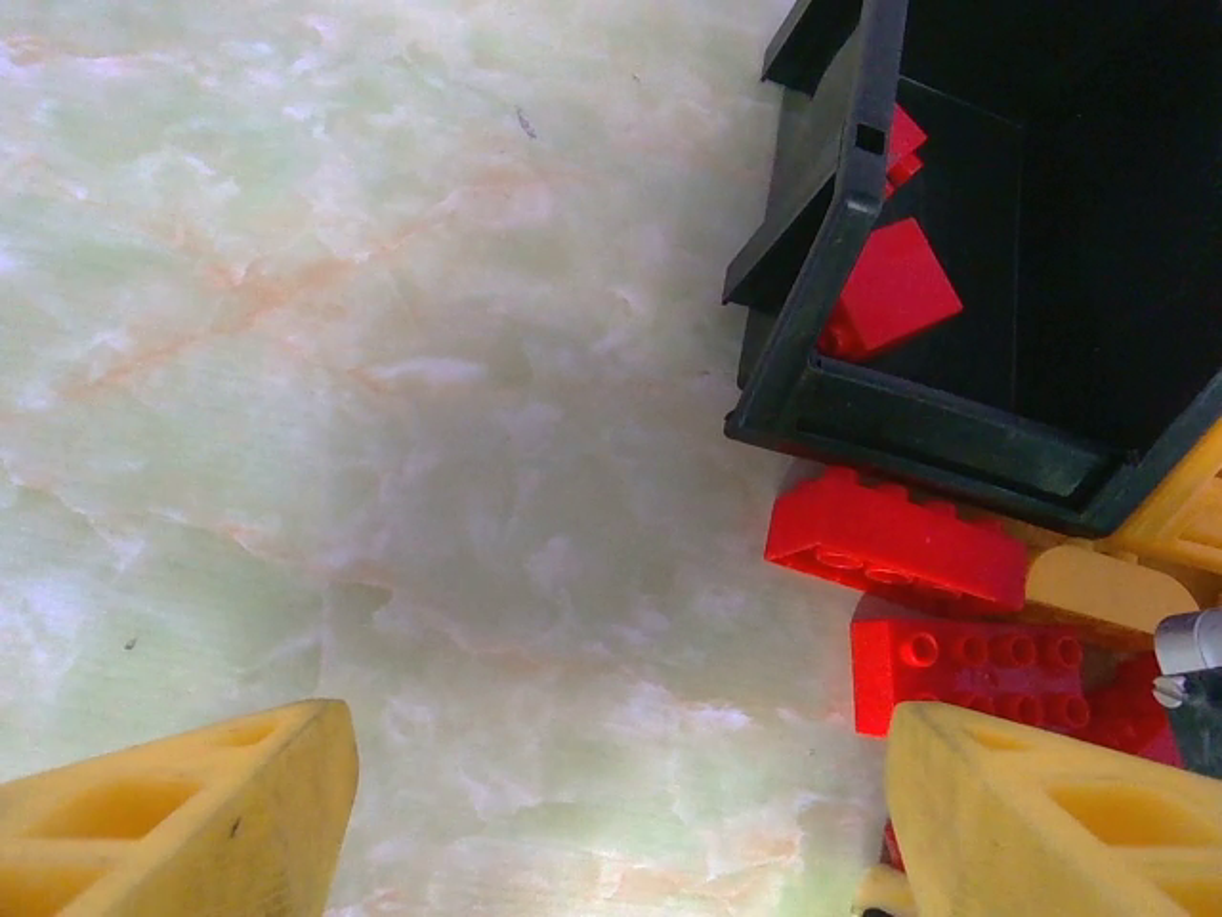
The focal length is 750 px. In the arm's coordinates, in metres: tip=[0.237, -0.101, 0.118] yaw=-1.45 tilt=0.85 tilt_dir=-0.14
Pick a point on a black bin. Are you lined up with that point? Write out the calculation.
Black bin: pixel (839, 411)
Going straight down, the gripper lands at: (502, 690)
Error right in the image ≈ 0.077 m
Error up in the image ≈ 0.071 m
Image right, in the arm's axes = (cos(yaw), sin(yaw)) = (cos(-1.45), sin(-1.45)) = (0.121, -0.993)
Image up, in the arm's axes = (-sin(yaw), cos(yaw)) = (0.993, 0.121)
Move = error right × image right + error up × image up = 0.077 × (0.121, -0.993) + 0.071 × (0.993, 0.121) = (0.080, -0.068) m
Target = tip + move = (0.237, -0.101) + (0.080, -0.068) = (0.317, -0.169) m
Distance to move = √(0.080² + (-0.068)²) = 0.105 m
Lined up (within 0.02 m)? 0.105 ≥ 0.02, so no
